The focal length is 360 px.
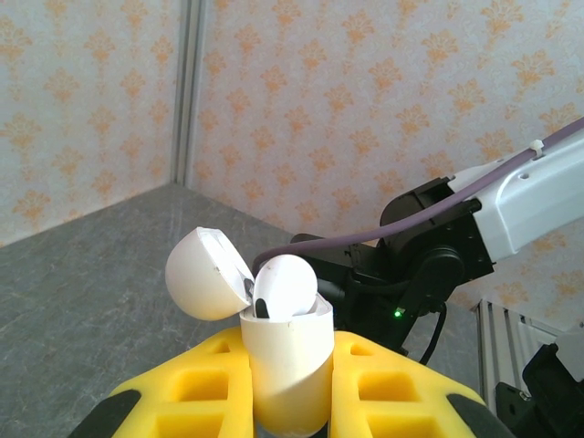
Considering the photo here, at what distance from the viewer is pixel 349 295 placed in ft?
0.958

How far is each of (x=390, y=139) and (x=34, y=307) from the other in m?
0.614

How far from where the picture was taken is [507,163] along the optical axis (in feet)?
0.829

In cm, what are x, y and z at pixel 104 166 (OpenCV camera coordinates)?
(-35.6, -10.3, 69.3)

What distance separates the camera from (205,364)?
0.070m

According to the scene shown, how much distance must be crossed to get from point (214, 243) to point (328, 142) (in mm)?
664

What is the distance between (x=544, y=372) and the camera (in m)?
0.372

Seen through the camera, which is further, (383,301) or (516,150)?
(516,150)

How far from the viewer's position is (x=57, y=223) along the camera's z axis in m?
0.641

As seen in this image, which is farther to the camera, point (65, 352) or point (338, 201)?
point (338, 201)

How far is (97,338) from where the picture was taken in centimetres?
43.5

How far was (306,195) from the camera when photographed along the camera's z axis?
779 mm

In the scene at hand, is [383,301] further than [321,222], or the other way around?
[321,222]

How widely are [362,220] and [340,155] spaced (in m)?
0.141

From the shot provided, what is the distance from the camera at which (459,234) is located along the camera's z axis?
0.248m

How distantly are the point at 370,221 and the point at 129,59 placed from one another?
555 millimetres

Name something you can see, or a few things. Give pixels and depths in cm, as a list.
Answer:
- white charging case (285,361): 7.2 cm

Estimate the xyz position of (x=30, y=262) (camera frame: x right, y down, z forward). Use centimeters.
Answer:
(-37.7, 6.2, 52.2)
